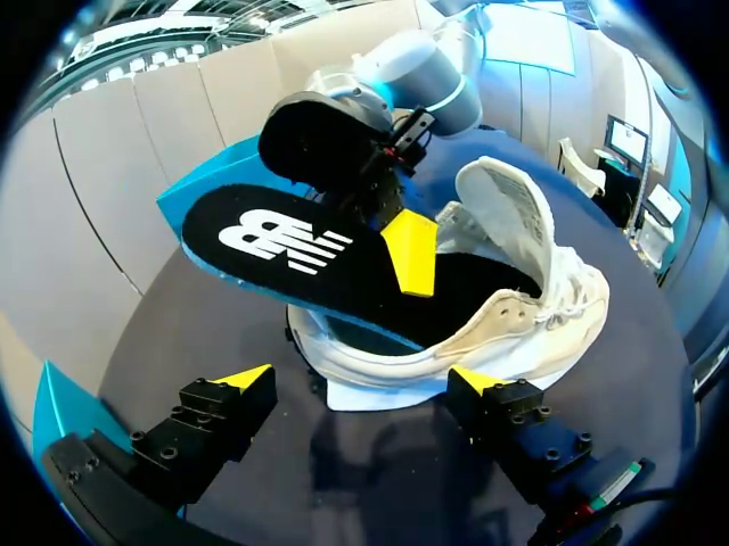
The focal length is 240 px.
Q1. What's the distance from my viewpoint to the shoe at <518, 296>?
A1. About 10.1 cm

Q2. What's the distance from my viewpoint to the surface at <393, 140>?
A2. About 14.1 cm

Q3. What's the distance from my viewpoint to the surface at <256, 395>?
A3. About 8.7 cm

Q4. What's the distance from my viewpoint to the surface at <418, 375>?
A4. About 11.9 cm

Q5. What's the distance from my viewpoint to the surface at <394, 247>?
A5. About 11.6 cm

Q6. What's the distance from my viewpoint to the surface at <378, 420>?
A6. About 16.8 cm

